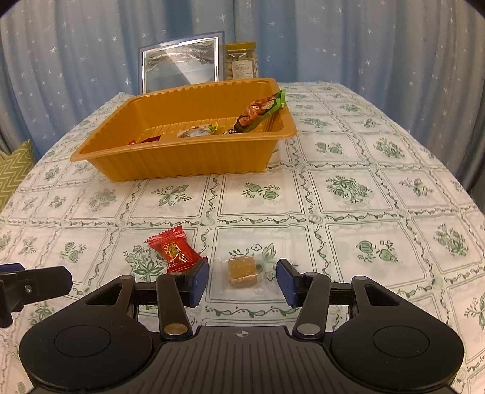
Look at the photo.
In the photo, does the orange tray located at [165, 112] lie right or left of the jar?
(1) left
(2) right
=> 1
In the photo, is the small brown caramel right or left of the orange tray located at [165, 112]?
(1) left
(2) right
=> 2
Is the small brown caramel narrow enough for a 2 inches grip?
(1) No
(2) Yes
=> 2
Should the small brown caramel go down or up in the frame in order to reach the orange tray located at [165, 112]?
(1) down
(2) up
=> 2
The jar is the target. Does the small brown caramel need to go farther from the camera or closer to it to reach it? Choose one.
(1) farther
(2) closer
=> 1
